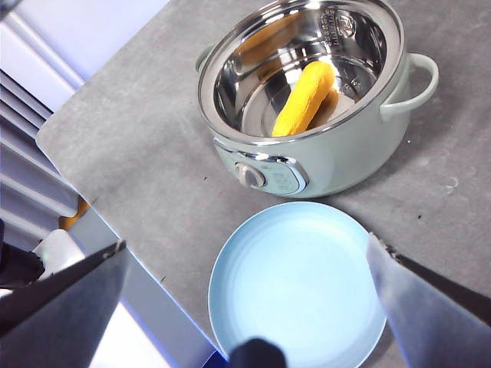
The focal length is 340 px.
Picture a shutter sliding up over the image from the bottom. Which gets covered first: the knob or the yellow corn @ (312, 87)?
the knob
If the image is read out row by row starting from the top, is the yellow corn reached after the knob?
no
